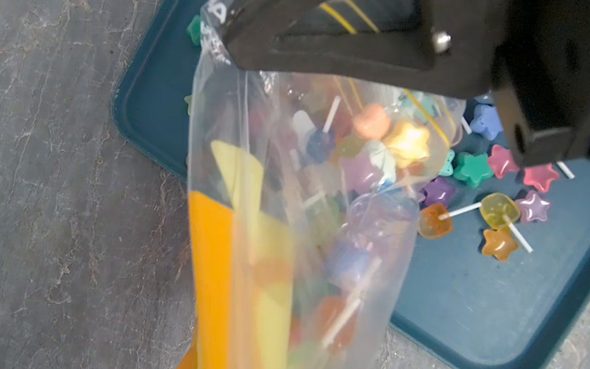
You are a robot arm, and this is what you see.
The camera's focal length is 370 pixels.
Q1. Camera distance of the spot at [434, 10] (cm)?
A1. The spot at [434, 10] sits about 10.1 centimeters away.

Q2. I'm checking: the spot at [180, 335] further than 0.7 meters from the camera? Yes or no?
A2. No.

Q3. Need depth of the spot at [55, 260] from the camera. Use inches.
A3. That's 12.8 inches.

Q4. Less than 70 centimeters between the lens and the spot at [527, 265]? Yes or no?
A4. Yes.

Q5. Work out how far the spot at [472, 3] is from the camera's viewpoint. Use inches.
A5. Roughly 3.9 inches from the viewpoint.

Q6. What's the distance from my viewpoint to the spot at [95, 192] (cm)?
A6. About 32.8 centimeters from the camera.

